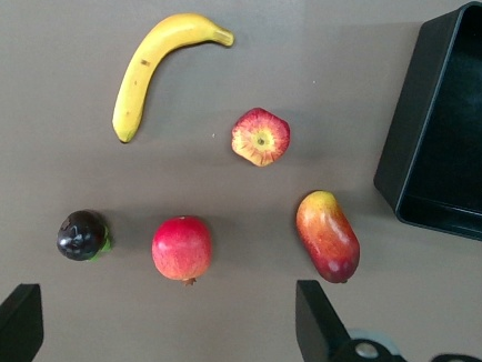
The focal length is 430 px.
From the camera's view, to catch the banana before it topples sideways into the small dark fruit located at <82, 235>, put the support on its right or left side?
left
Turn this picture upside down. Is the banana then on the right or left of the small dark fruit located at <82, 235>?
left
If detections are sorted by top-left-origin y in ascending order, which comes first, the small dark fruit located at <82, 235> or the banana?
the banana
